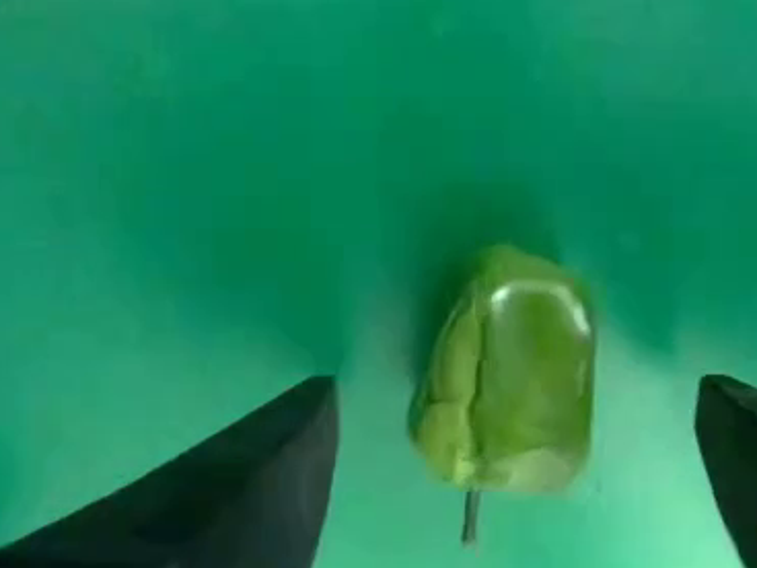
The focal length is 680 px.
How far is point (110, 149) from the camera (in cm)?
10.4
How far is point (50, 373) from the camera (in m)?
0.119
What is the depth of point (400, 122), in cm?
10.5
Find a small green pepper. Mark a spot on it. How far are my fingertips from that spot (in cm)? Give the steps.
Where the fingertips would meet: at (539, 416), depth ≈ 10.9 cm
Small green pepper: at (507, 389), depth ≈ 9.8 cm
Ahead = object depth - fingertip depth = 9.8 - 10.9 = -1.1 cm
Right of the fingertips ≈ -0.6 cm
Down from the fingertips ≈ -0.6 cm
Straight-line distance = √(ahead² + right² + down²) = √((-1.1)² + (-0.6)² + (-0.6)²) = 1.4 cm
